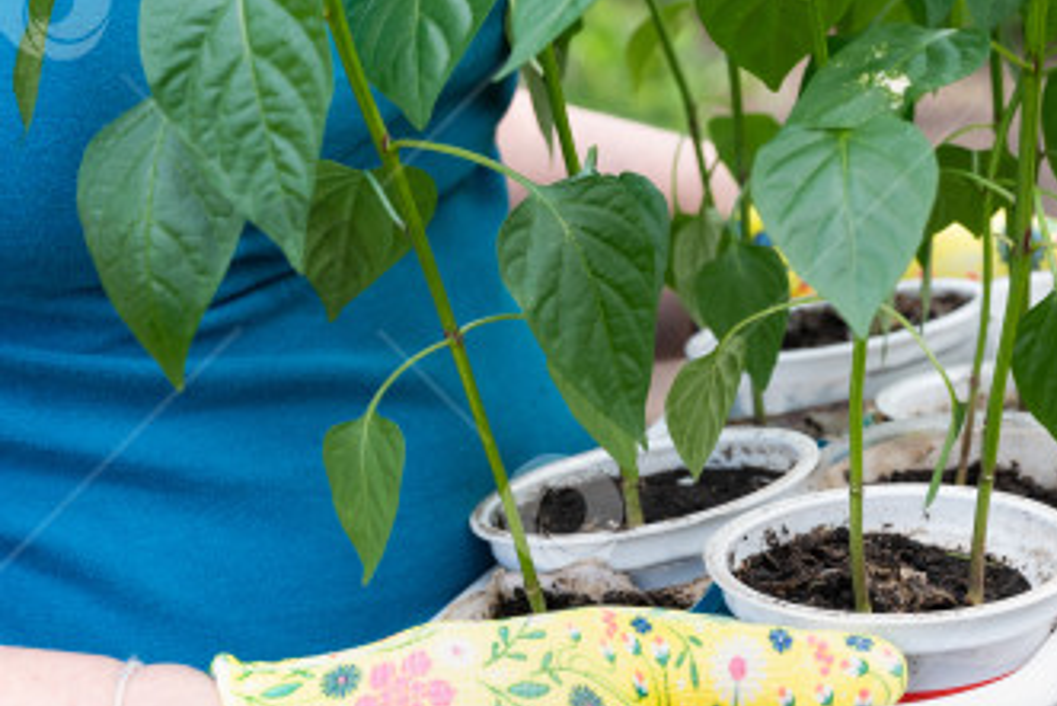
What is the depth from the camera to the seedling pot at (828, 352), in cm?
172.1
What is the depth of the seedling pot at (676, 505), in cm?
161.6
